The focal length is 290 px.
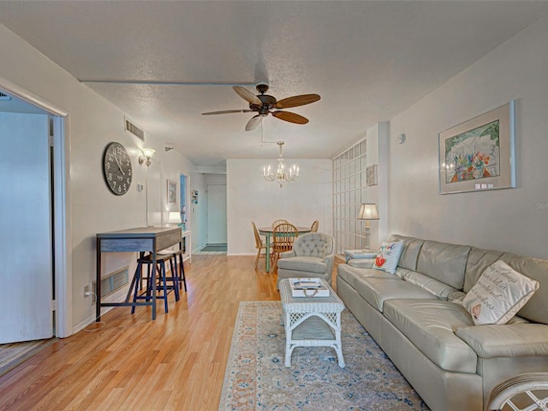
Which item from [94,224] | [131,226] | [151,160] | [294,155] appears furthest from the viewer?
[294,155]

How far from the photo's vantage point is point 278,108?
113 inches

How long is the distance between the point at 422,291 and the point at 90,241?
3339 millimetres

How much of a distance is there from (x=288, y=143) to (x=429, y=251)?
356 centimetres

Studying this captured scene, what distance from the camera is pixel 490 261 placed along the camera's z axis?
7.44ft

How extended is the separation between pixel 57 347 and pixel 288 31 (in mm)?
3247

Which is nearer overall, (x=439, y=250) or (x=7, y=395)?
(x=7, y=395)

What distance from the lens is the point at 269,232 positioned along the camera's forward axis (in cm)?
548

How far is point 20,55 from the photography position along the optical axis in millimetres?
2154

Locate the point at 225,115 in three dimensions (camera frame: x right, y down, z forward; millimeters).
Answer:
(-683, -1240, 3968)

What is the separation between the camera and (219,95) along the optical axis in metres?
3.25

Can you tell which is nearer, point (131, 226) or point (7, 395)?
point (7, 395)

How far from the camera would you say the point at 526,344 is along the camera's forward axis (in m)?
1.56

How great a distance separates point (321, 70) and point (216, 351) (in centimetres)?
270

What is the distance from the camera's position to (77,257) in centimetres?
281

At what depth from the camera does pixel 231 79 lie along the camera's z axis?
286 centimetres

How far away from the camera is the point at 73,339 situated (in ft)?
8.66

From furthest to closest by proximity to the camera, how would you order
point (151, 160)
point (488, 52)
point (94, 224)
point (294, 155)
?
point (294, 155) → point (151, 160) → point (94, 224) → point (488, 52)

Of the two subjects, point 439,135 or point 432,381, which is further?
point 439,135

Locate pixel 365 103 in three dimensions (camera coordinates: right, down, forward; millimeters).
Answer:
(1135, -1281, 3669)

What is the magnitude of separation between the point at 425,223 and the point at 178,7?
335 cm

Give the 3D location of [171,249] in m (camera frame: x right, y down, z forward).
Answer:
(-2.05, 0.87, 5.65)

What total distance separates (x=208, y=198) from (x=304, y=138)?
5.26 meters
